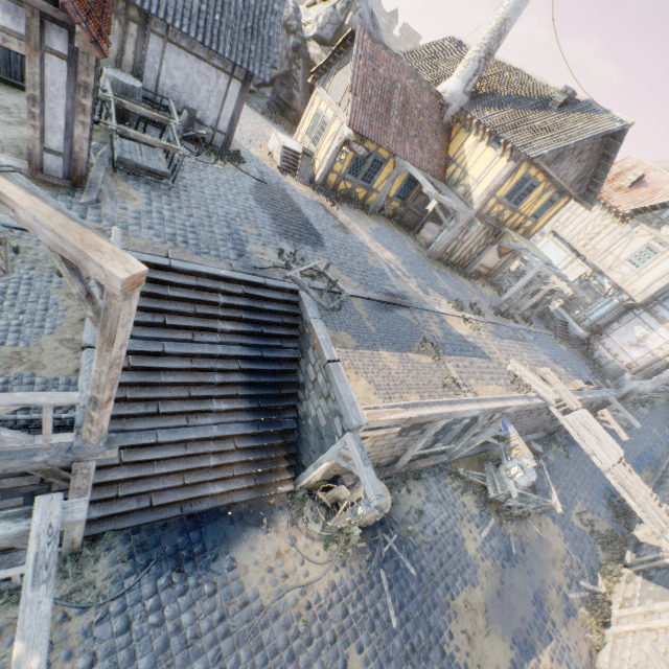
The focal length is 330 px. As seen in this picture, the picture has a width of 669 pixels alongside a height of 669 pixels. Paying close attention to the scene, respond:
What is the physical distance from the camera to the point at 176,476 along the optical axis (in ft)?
23.5

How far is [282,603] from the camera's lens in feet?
23.3

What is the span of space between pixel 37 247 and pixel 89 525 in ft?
16.8

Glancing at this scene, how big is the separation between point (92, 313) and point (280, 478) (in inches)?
266

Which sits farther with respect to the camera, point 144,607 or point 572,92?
point 572,92

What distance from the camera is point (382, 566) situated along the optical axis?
28.8 ft

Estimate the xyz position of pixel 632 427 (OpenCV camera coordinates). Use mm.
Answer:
(20841, 6460, 23359)

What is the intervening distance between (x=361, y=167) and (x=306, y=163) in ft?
8.30

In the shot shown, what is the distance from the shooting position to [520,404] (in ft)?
37.9

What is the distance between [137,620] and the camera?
19.2ft

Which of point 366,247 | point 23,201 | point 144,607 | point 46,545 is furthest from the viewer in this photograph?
point 366,247

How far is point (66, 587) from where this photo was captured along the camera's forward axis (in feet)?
18.6

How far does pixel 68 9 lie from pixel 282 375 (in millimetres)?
7446

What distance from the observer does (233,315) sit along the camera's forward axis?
8062 millimetres

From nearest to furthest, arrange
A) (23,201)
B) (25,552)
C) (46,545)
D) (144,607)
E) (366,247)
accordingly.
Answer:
(23,201) → (46,545) → (25,552) → (144,607) → (366,247)

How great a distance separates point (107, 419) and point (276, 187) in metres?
11.4

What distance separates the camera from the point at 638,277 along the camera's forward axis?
1902 cm

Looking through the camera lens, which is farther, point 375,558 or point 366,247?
point 366,247

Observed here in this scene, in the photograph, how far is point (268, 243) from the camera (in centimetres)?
1007

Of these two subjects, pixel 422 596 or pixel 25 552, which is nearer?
pixel 25 552

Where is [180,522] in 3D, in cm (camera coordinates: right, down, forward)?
(-328, 399, 712)

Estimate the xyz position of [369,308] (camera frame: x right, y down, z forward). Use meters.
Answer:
(1.12, -0.82, 10.70)

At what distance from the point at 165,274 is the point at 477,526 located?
12.3 metres
